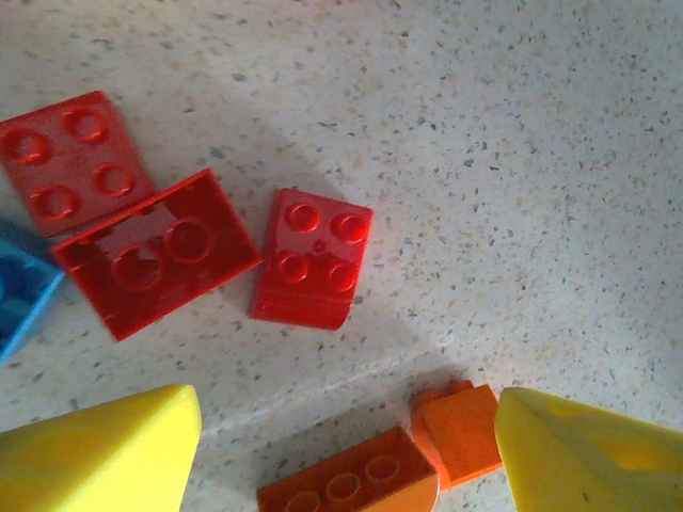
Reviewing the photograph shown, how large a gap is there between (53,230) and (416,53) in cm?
13.4

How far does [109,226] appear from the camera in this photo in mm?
114

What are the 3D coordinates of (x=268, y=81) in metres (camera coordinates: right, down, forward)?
(-0.025, -0.060, 0.142)

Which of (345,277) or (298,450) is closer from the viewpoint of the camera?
(345,277)

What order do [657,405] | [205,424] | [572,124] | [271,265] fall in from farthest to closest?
[657,405], [572,124], [205,424], [271,265]

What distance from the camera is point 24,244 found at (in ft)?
0.368

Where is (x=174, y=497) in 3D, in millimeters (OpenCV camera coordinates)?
(-33, 48, 82)

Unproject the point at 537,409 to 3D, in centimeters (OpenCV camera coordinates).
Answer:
(3.7, 2.9, 7.7)

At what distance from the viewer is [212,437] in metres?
0.153

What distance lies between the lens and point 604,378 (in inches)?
8.01

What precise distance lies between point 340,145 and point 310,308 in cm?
6.0

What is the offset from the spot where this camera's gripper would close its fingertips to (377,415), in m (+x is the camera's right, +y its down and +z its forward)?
(0.013, 0.032, 0.077)

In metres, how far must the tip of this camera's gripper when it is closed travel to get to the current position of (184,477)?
0.037

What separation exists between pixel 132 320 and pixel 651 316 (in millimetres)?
234

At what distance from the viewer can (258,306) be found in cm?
13.7

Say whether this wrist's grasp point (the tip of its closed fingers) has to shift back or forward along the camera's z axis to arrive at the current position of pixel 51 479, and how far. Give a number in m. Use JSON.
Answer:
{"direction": "back", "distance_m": 0.036}

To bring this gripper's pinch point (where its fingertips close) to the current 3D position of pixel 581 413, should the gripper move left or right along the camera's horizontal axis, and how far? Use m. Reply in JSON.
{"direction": "right", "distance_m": 0.043}

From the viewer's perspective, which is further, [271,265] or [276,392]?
[276,392]

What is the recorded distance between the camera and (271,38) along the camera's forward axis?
0.140 metres

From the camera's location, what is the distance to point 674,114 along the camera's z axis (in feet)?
0.638

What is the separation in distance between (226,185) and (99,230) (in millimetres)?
44

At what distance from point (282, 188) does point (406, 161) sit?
0.049 metres

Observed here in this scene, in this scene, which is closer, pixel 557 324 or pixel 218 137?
pixel 218 137

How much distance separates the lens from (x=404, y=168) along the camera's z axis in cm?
16.0

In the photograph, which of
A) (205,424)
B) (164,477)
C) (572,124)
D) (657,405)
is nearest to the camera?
(164,477)

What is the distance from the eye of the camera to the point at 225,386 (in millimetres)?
151

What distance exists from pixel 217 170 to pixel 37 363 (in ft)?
0.281
